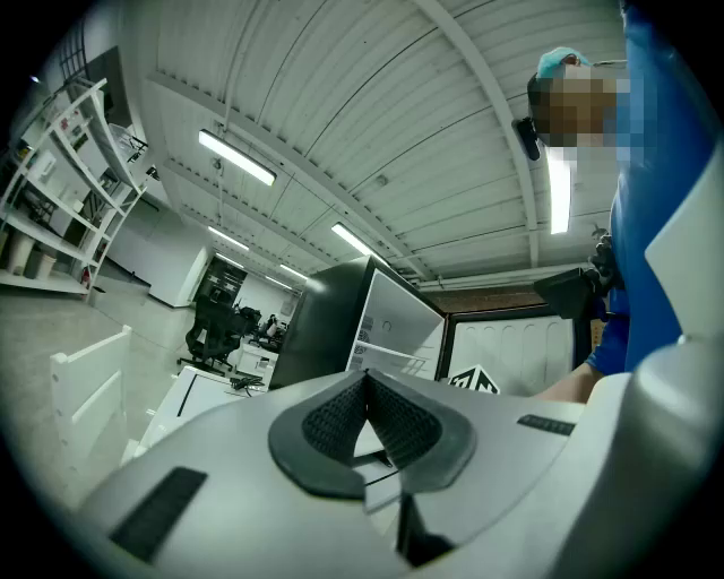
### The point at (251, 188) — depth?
Approximately 8.2 ft.

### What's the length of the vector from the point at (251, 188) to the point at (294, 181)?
Approximately 3.3 ft.

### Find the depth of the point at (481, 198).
Approximately 5.6 ft.

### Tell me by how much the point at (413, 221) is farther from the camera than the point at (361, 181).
Approximately 1.4 ft.

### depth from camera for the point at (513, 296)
Approximately 7.7 ft.

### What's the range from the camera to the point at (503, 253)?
Approximately 7.7 ft.

